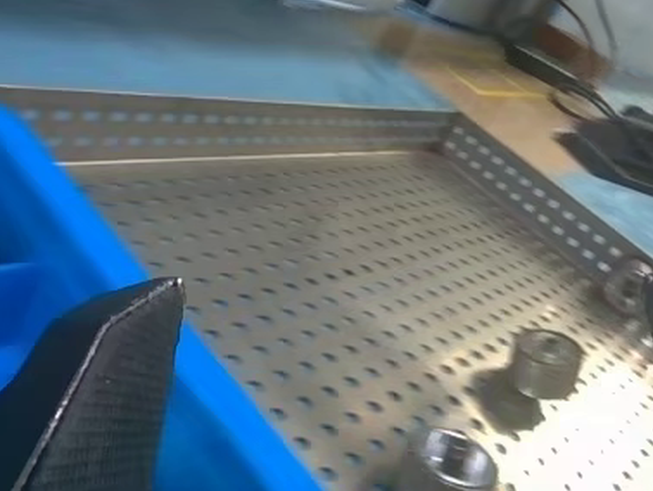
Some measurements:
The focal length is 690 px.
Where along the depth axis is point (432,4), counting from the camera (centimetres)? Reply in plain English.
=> Point (432,4) appears at a camera distance of 104.7 centimetres.
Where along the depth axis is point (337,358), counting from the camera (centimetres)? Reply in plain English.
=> Point (337,358) appears at a camera distance of 29.6 centimetres.
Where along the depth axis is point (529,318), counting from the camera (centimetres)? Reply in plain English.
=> Point (529,318) appears at a camera distance of 40.4 centimetres.
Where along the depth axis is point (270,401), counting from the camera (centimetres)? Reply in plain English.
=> Point (270,401) appears at a camera distance of 25.8 centimetres.
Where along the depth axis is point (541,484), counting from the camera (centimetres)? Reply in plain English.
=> Point (541,484) appears at a camera distance of 28.2 centimetres.
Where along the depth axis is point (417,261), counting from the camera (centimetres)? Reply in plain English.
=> Point (417,261) appears at a camera distance of 40.0 centimetres.
